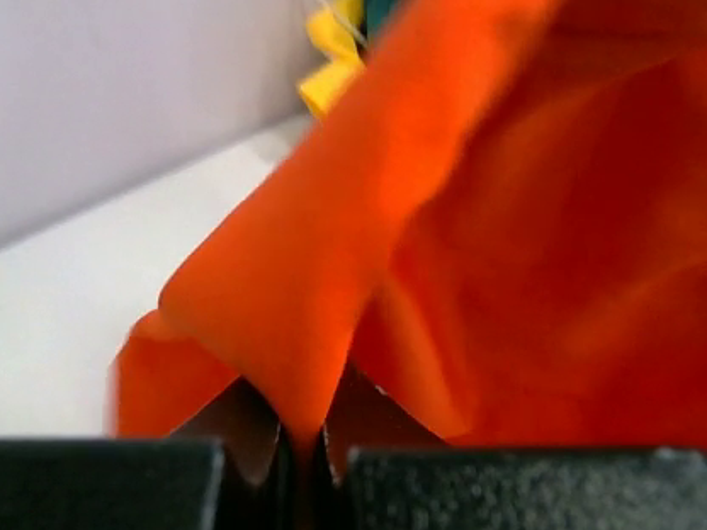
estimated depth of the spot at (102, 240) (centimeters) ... 66.1
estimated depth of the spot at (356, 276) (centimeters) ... 9.5
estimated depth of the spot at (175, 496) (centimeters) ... 3.3
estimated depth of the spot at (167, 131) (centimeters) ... 70.1
